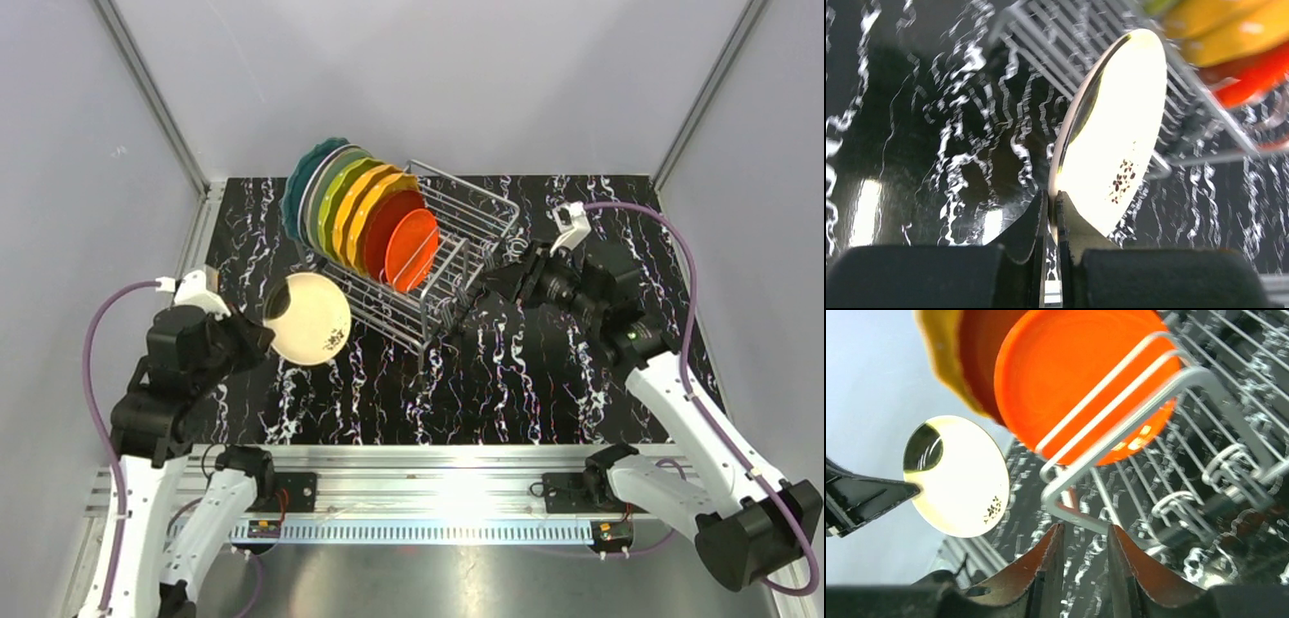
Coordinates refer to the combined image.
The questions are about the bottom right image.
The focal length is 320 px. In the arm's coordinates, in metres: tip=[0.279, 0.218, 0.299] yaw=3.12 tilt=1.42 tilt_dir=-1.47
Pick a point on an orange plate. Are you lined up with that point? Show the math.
Orange plate: pixel (1078, 370)
Spot straight below the gripper: (1256, 602)
Error right in the picture ≈ -0.027 m
Error up in the picture ≈ 0.147 m
Picture right, in the arm's axes = (cos(yaw), sin(yaw)) = (cos(3.12), sin(3.12)) = (-1.000, 0.022)
Picture up, in the arm's axes = (-sin(yaw), cos(yaw)) = (-0.022, -1.000)
Move = error right × picture right + error up × picture up = -0.027 × (-1.000, 0.022) + 0.147 × (-0.022, -1.000) = (0.024, -0.148) m
New position = tip + move = (0.279, 0.218) + (0.024, -0.148) = (0.303, 0.070) m
Length of the move = √(0.024² + (-0.148)²) = 0.150 m
Lined up (within 0.02 m)? 0.150 ≥ 0.02, so no
